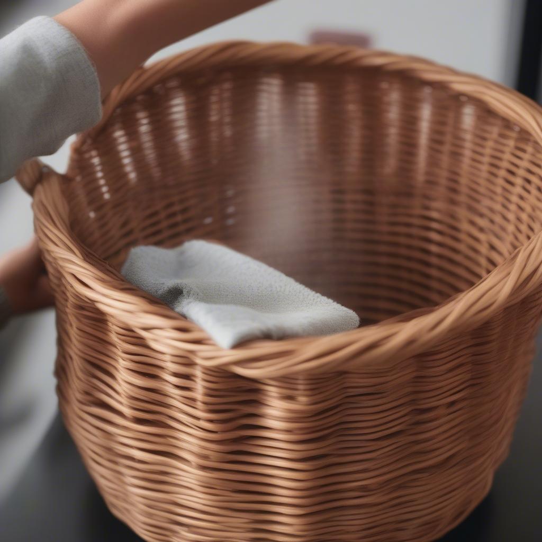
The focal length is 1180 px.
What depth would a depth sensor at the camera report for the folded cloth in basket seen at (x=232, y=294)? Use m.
0.895 meters.
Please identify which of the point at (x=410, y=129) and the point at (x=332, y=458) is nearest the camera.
The point at (x=332, y=458).
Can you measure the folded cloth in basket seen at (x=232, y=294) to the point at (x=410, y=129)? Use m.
0.319 meters.
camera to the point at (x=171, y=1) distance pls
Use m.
0.906 meters.
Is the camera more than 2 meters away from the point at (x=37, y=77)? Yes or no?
No.
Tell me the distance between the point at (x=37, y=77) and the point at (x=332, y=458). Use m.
0.334 meters.
